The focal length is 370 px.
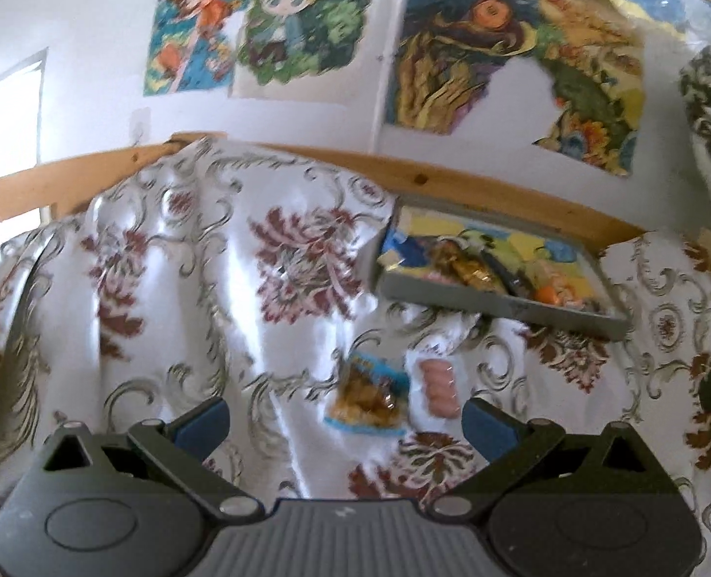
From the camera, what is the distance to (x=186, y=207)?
1.325ft

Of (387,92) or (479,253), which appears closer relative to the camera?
(479,253)

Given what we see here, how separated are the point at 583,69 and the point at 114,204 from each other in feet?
2.684

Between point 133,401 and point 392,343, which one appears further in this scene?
point 392,343

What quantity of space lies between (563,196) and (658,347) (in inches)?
14.45

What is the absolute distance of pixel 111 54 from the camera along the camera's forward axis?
0.618m

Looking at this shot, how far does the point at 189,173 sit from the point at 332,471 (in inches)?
16.10

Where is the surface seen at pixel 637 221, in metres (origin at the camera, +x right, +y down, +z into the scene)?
(0.615, -0.157, 0.606)

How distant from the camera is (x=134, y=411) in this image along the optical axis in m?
0.219

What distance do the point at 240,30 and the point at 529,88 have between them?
0.585 meters

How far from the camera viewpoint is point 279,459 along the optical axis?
0.718ft

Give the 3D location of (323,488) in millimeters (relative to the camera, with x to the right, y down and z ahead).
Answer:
(-22, 142, 230)

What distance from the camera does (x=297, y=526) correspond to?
5.2cm

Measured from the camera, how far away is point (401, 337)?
40.6 centimetres

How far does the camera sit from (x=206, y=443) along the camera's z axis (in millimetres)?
107

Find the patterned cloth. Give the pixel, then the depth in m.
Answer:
(147, 276), 0.320 m

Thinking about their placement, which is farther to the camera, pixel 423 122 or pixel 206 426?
pixel 423 122

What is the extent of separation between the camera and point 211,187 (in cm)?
40.0
